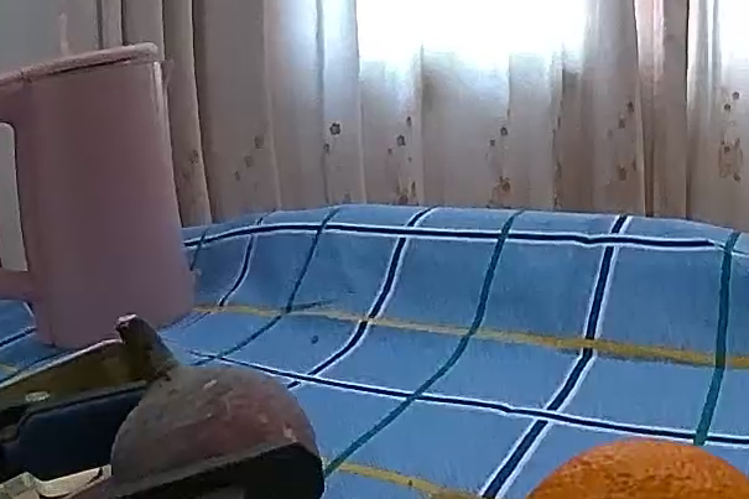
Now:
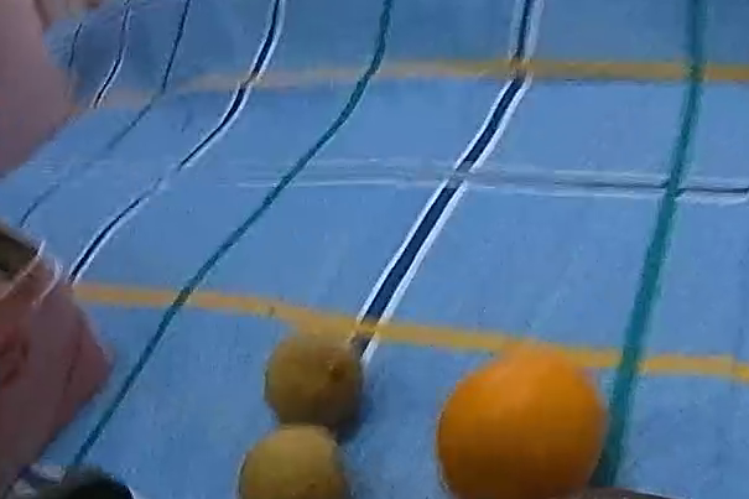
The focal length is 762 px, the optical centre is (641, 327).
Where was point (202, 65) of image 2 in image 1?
[326, 296]
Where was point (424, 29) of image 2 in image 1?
[517, 305]
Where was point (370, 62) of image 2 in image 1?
[472, 322]
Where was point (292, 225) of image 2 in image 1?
[419, 431]
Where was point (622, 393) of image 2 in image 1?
out of view
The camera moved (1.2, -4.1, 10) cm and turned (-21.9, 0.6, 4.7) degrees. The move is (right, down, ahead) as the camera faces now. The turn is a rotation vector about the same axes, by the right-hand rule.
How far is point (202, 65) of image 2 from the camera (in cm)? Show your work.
In image 1: (326, 296)
Lens distortion: too large to triangulate
Estimated depth ≈ 36.3 cm
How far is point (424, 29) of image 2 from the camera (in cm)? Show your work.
In image 1: (517, 305)
Lens distortion: too large to triangulate
Estimated depth ≈ 33.4 cm
